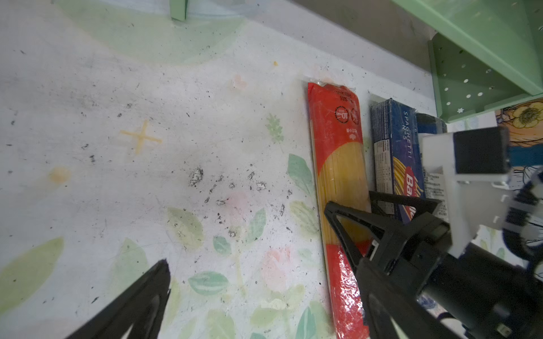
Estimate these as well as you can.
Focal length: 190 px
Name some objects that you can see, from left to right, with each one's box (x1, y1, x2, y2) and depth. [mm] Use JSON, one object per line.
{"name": "red spaghetti package", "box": [308, 83, 370, 339], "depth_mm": 224}
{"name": "blue spaghetti box", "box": [370, 99, 425, 223], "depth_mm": 263}

